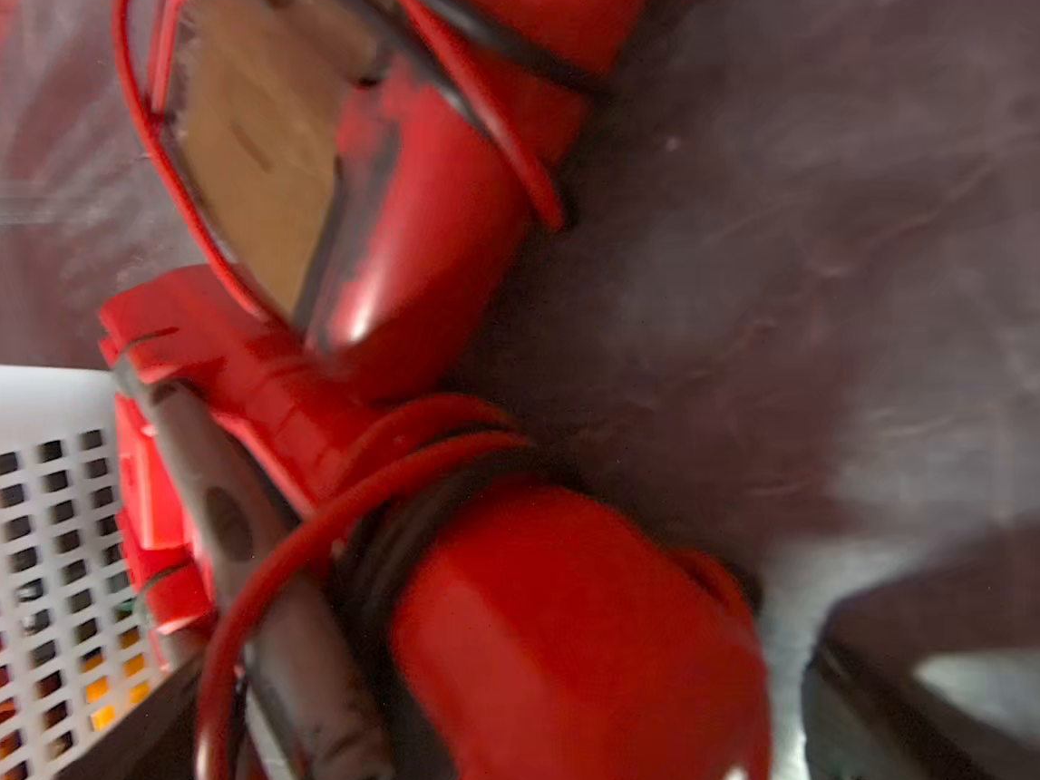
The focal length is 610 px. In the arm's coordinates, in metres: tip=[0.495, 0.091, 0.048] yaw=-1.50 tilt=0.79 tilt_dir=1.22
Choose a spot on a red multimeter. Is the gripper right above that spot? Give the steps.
Red multimeter: pixel (555, 587)
Where the gripper would land: (515, 685)
Offset right in the image ≈ 0.013 m
Offset up in the image ≈ 0.023 m
Image right, in the arm's axes = (cos(yaw), sin(yaw)) = (cos(-1.50), sin(-1.50)) = (0.071, -0.997)
Image up, in the arm's axes = (-sin(yaw), cos(yaw)) = (0.997, 0.071)
Move = offset right × image right + offset up × image up = 0.013 × (0.071, -0.997) + 0.023 × (0.997, 0.071) = (0.024, -0.011) m
Target = tip + move = (0.495, 0.091) + (0.024, -0.011) = (0.519, 0.080) m
Distance to move = √(0.024² + (-0.011)²) = 0.026 m
Lined up (within 0.02 m)? 0.026 ≥ 0.02, so no
